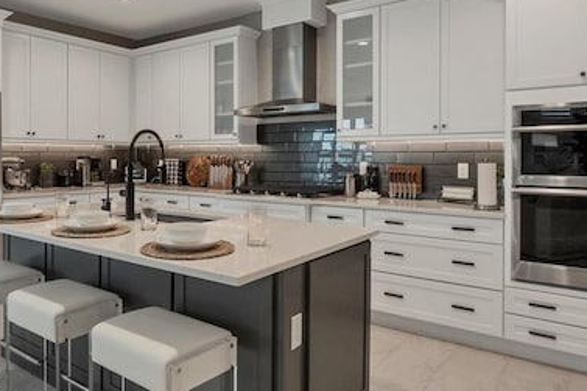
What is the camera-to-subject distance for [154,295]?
2165 mm

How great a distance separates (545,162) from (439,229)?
774 mm

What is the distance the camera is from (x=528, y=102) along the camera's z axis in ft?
10.4

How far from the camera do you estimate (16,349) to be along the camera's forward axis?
2.71 meters

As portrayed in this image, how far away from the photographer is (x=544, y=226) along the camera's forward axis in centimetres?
319

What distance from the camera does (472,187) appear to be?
3934 millimetres

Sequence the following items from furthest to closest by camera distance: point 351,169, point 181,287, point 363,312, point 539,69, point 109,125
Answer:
1. point 109,125
2. point 351,169
3. point 539,69
4. point 363,312
5. point 181,287

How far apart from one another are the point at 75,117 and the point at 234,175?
1.85 metres

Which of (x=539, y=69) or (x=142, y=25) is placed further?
(x=142, y=25)

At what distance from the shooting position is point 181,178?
568cm

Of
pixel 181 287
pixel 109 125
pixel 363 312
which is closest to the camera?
pixel 181 287

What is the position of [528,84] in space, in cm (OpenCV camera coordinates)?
(142, -69, 316)

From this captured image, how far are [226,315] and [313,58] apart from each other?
3.23m

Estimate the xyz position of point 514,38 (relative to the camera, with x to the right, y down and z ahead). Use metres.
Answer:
(1.36, -1.00, 3.19)

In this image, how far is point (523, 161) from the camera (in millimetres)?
3223

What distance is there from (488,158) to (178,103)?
316 centimetres

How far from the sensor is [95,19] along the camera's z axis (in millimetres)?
4974

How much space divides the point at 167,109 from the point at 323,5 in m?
2.10

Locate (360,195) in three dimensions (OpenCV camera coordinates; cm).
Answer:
(53, -1, 416)

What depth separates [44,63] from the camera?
461cm

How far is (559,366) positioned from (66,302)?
289 cm

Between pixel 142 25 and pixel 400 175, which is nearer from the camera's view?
pixel 400 175

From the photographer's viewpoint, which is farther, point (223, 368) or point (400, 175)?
point (400, 175)
